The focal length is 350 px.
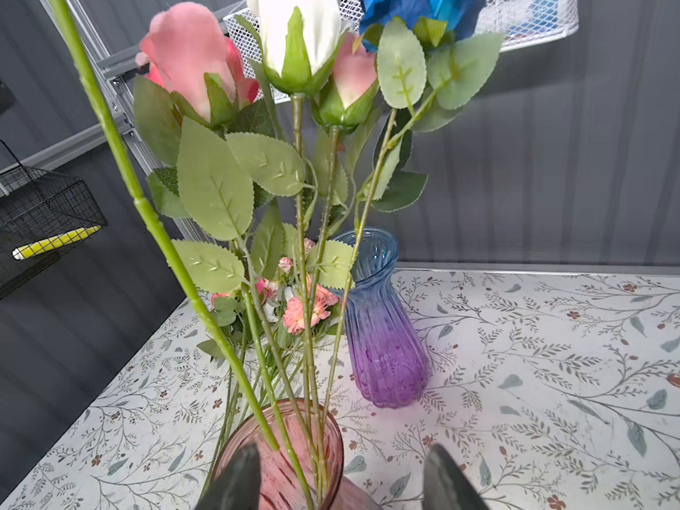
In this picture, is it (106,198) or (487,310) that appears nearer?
(487,310)

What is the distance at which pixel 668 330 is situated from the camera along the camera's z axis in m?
0.446

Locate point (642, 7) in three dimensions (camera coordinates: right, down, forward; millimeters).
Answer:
(333, -254, 392)

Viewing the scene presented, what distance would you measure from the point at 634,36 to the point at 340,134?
1.362 feet

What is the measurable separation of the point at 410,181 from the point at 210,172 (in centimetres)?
13.0

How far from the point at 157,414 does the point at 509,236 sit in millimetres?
674

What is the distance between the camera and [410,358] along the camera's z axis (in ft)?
1.439

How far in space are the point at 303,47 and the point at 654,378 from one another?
0.506m

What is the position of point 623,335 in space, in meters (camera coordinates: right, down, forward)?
(0.372, 0.100, 0.458)

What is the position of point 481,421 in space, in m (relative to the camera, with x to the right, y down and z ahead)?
(0.174, 0.193, 0.430)

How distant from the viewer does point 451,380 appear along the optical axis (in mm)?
484

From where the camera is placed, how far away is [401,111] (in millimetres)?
224

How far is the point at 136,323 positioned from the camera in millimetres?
812

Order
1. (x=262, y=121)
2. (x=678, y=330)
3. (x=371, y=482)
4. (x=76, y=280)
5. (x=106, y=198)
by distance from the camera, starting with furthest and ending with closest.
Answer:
(x=106, y=198) → (x=76, y=280) → (x=678, y=330) → (x=371, y=482) → (x=262, y=121)

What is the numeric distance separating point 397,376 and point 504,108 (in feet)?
1.243

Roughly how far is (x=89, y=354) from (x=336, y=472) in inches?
28.43

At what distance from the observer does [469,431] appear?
42.5 cm

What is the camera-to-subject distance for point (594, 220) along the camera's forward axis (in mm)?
545

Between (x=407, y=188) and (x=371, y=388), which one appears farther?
(x=371, y=388)

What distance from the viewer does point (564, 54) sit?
441 mm

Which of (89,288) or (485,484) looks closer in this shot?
(485,484)

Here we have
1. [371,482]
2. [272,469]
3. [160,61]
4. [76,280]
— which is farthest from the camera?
[76,280]

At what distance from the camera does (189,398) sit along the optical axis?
605 mm
